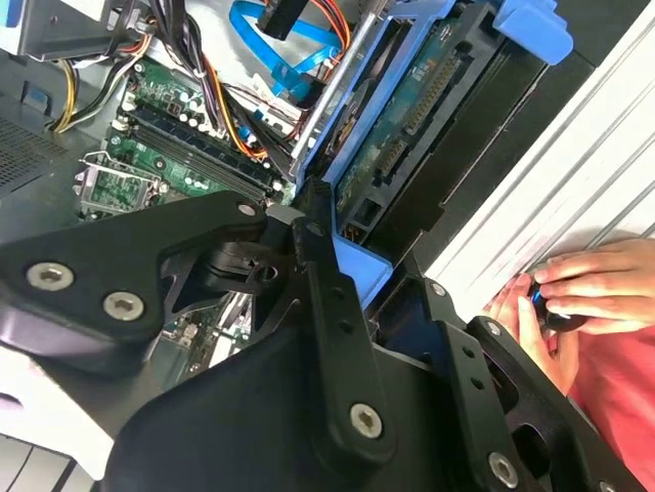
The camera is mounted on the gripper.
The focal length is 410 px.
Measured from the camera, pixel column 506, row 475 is 2.6 inches away.
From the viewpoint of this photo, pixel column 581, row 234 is 16.9 inches away.
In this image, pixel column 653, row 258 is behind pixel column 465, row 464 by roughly 12.5 inches.
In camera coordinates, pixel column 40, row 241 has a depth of 2.7 inches.
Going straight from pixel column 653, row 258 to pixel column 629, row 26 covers 11.5 inches.
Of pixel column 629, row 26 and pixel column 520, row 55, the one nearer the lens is pixel column 520, row 55.
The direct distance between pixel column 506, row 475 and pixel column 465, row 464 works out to 0.3 inches.
